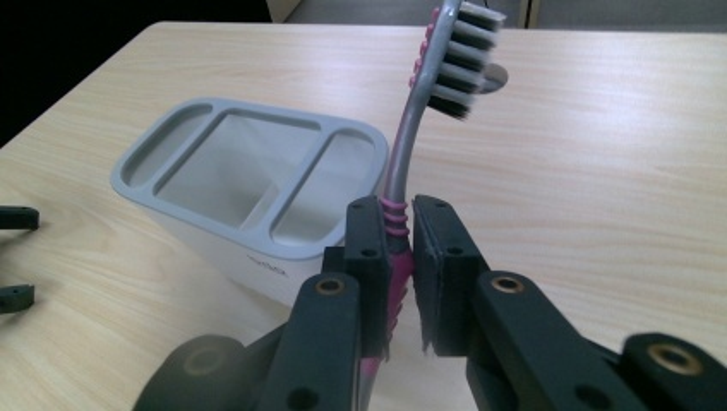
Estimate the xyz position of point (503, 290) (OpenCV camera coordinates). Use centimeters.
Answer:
(2.7, 1.6, 7.0)

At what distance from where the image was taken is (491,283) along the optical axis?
2.83 inches

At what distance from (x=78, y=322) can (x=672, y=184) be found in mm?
451

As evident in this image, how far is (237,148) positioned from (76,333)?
199 millimetres

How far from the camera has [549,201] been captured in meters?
0.265

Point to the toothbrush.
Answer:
(412, 129)

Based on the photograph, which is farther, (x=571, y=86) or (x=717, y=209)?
(x=571, y=86)

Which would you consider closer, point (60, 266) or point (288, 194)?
point (288, 194)

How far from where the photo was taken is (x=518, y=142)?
302mm

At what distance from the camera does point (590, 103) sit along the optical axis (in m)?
0.310

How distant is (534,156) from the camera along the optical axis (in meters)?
0.291

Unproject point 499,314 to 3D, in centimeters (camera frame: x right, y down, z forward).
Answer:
(2.3, 1.8, 6.3)

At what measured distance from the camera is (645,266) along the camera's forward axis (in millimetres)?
226

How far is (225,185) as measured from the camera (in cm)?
25.3

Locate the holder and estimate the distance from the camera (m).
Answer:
(249, 182), 0.276 m

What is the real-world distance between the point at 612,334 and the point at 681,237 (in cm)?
8.3

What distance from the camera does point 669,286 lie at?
216mm

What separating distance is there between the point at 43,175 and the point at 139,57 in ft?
0.741

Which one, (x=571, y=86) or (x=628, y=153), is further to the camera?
(x=571, y=86)
